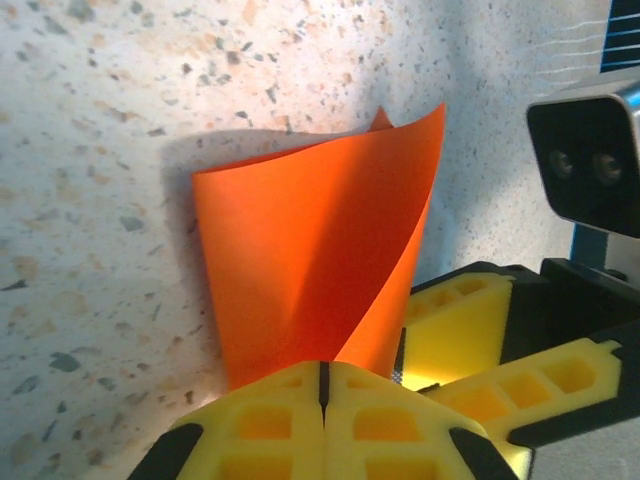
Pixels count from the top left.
How much distance lies between point [354, 158] and point [160, 339], point to point? I need it in inches. A rough figure will do.
Answer: Around 3 in
How far is the paper @ [310, 250] from me, looking through this camera? I need it in inches. A rough figure will do.
Answer: Around 4 in
Tell me how far it is between point [171, 95] and the paper @ [310, 250]. I need it in inches. A rough figure will do.
Answer: Around 2 in
